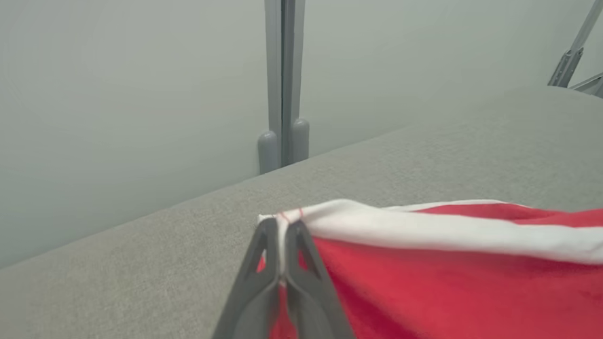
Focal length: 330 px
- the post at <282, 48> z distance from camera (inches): 23
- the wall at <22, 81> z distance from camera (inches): 15
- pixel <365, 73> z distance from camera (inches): 27
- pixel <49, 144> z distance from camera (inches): 17
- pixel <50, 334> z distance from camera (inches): 7
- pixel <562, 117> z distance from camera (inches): 18
